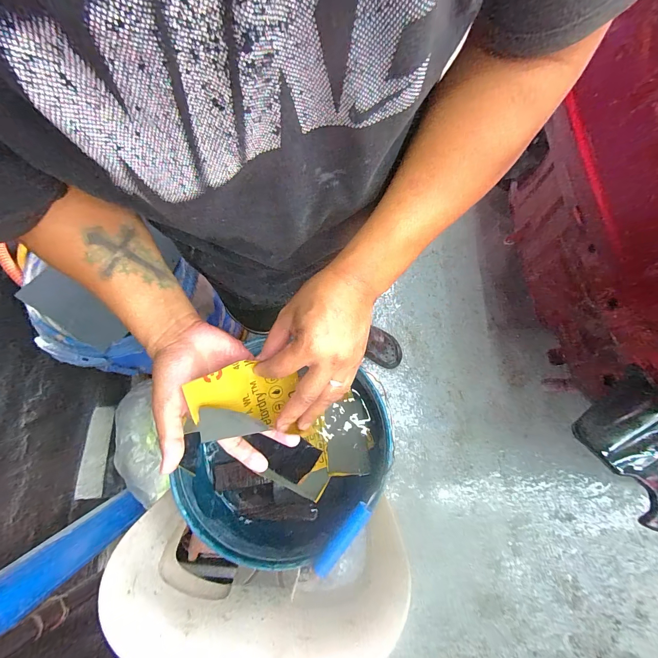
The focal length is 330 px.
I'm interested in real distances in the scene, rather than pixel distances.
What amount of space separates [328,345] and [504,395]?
1.168m

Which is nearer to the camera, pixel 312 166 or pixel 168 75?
pixel 168 75

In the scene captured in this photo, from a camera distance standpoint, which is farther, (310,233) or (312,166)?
(310,233)

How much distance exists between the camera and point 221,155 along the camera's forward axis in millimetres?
240

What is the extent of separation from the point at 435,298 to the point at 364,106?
1.166 meters

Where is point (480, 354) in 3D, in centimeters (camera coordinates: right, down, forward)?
(58.5, 9.7, 126.5)

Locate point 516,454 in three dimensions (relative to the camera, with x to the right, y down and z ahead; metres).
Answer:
(0.671, 0.448, 1.173)

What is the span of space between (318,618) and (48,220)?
0.520 m

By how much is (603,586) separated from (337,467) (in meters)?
1.271

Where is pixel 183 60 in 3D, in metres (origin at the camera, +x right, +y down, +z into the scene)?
(-0.081, -0.148, 0.181)

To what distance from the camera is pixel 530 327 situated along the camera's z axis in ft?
4.129

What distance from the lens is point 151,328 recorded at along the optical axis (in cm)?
33.8

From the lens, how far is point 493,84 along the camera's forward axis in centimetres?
23.5

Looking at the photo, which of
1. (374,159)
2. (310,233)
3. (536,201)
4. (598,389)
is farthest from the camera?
(536,201)

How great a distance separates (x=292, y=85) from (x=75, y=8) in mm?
114

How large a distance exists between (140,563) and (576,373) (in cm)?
98.1

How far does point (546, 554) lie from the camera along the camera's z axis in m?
1.114

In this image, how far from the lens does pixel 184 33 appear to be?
171 millimetres

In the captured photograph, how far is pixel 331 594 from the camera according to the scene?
1.450ft

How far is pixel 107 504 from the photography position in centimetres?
96.5

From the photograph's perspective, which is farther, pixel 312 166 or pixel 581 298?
pixel 581 298

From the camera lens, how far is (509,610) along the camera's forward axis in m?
1.082

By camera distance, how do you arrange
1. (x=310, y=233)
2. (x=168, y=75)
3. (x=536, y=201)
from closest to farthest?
(x=168, y=75)
(x=310, y=233)
(x=536, y=201)
